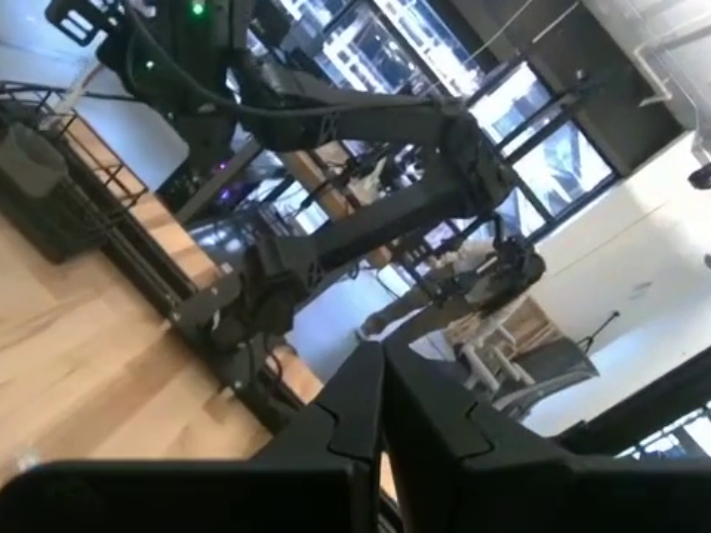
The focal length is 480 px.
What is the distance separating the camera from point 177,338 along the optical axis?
0.559 meters

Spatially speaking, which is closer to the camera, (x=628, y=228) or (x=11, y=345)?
(x=11, y=345)

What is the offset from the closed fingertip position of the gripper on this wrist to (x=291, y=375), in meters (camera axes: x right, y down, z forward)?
(-0.101, 0.139, 0.586)

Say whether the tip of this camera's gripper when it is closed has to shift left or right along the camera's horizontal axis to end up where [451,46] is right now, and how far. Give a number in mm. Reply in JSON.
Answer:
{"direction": "right", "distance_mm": 761}

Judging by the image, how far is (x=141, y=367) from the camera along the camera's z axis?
0.486m

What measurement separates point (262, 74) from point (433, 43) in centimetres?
395.2

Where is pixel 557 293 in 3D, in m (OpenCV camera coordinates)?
(1.766, 0.241, 4.242)

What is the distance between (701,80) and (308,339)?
11.047 ft

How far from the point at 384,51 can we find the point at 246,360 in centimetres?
390.5

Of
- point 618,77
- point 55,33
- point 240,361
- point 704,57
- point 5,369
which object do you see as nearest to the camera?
point 5,369

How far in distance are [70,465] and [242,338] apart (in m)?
0.552

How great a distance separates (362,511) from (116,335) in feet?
1.695

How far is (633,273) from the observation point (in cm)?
401.6

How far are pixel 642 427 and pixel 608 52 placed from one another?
4.115 metres

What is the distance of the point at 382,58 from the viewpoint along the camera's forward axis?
399.0 centimetres

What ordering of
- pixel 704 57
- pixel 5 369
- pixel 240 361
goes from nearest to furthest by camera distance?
pixel 5 369 → pixel 240 361 → pixel 704 57

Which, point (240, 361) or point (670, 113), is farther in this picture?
point (670, 113)

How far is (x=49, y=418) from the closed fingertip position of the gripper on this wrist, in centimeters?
37.9

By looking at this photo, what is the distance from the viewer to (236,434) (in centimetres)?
53.3

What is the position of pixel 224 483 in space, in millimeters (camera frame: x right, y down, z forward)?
(-10, 16, 34)

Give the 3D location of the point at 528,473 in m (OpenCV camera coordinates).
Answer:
(0.015, 0.018, 0.042)

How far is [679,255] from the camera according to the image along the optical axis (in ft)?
12.784

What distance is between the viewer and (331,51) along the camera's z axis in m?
4.061

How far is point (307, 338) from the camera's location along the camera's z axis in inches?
107.48

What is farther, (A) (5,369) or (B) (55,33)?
(B) (55,33)

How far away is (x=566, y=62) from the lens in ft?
12.616

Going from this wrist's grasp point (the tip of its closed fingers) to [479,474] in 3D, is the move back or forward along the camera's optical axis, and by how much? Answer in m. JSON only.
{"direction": "back", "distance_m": 0.056}
